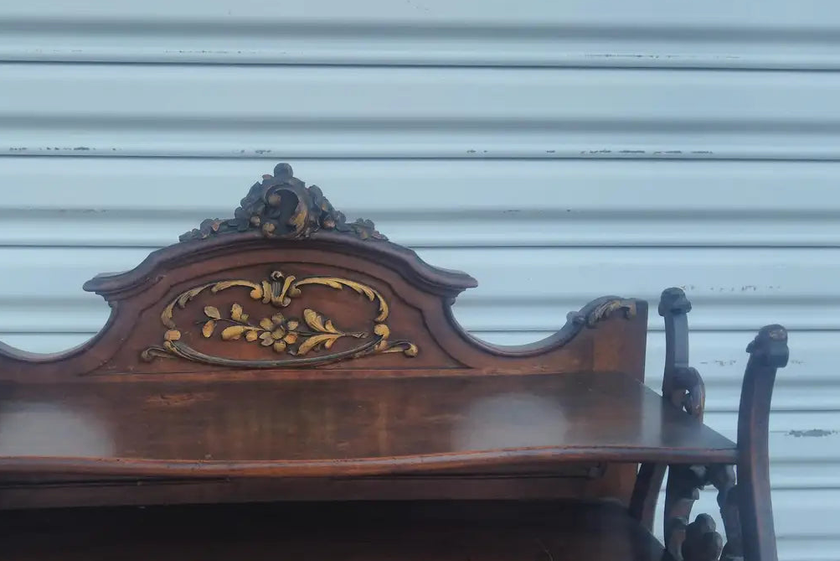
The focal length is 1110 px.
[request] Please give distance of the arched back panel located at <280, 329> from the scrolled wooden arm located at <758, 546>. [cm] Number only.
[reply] 48.7
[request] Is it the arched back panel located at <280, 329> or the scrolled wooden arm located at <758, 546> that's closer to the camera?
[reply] scrolled wooden arm
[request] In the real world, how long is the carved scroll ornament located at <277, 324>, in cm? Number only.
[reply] 25.8
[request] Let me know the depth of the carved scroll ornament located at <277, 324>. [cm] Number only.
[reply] 112.7
